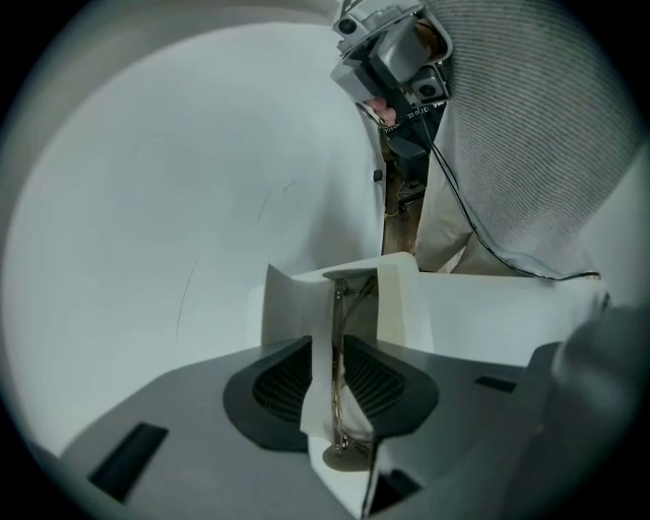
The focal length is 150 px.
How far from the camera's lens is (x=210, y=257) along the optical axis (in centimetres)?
19.3

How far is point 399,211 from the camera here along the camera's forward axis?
1229 millimetres

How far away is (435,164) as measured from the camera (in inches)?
10.68

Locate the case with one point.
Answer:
(401, 306)

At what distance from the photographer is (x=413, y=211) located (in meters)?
1.20

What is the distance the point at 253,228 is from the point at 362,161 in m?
0.74

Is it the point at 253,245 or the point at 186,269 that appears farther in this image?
the point at 253,245

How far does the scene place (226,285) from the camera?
0.709ft

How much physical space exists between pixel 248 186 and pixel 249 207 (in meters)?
0.04

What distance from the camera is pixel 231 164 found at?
0.657 ft

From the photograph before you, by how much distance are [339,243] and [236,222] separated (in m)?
0.36

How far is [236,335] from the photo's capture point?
22.6cm

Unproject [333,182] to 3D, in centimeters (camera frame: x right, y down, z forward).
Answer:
(2.6, -26.4, 48.6)

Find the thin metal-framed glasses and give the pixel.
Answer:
[338, 336]

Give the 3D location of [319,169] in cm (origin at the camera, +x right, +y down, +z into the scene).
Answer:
(-2.0, -26.8, 41.2)

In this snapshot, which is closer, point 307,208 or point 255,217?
point 255,217

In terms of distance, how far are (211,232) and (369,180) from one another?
85.6cm

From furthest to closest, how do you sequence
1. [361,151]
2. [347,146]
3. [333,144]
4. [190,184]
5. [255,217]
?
[361,151] > [347,146] > [333,144] > [255,217] > [190,184]

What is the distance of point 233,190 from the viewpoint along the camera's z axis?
0.21 m
